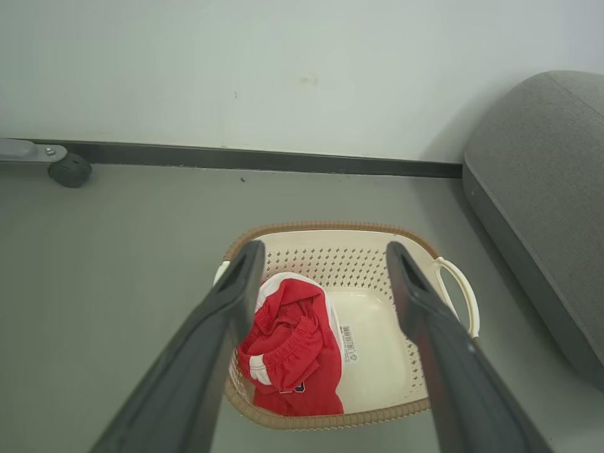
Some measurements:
At which pixel can you see the basket, and how far away, in m? 359,255, 0.469 meters
Please determine how far apart the point at 466,43 and the point at 444,426 are. Give it in m. 0.658 meters
Which is at less depth: the point at 246,299 or the point at 414,24? The point at 246,299
Locate the clothing and estimate the distance from the camera (m). 296,352, 0.354 meters
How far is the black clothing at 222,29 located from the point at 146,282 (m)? Not in view
